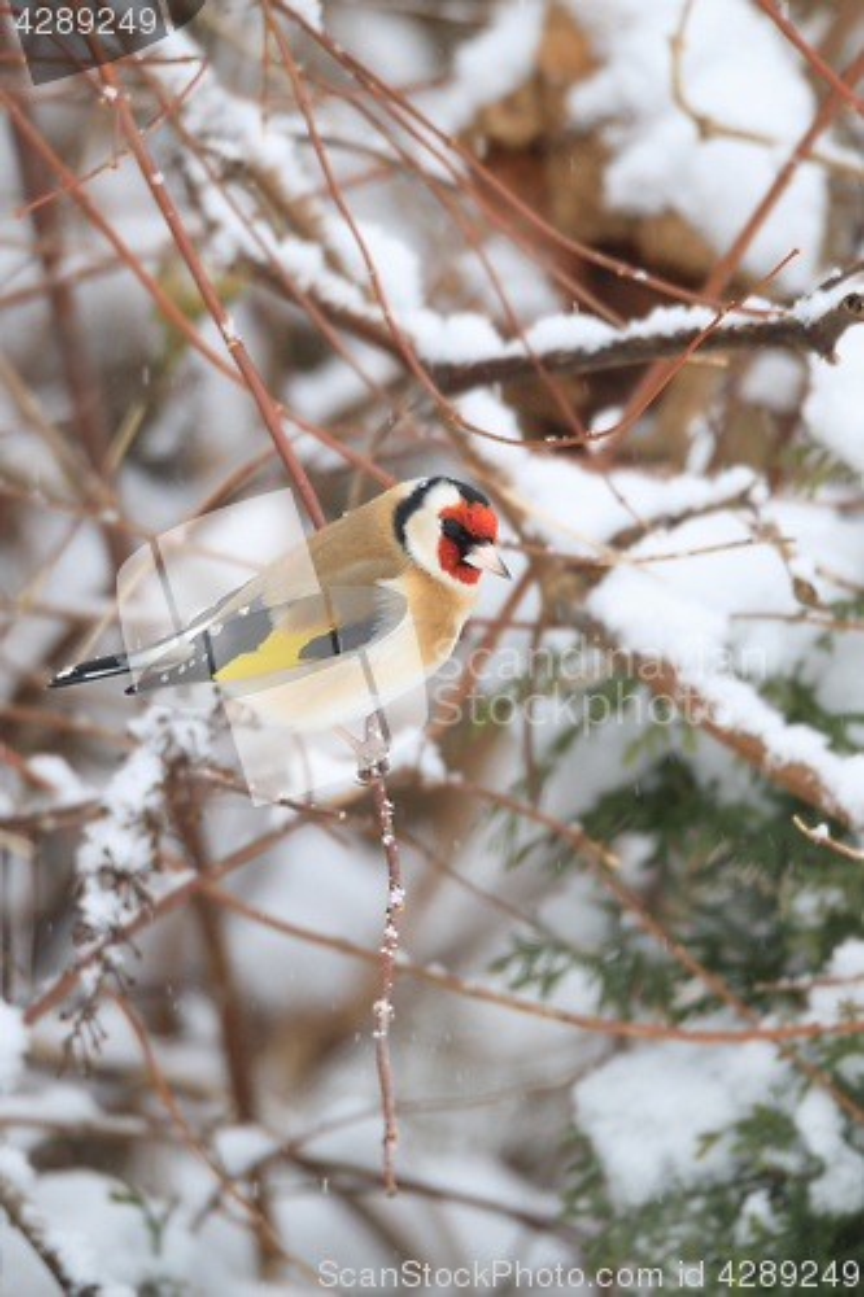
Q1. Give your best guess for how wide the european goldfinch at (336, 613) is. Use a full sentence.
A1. The real-world width of the european goldfinch at (336, 613) is close to 4.0 centimeters.

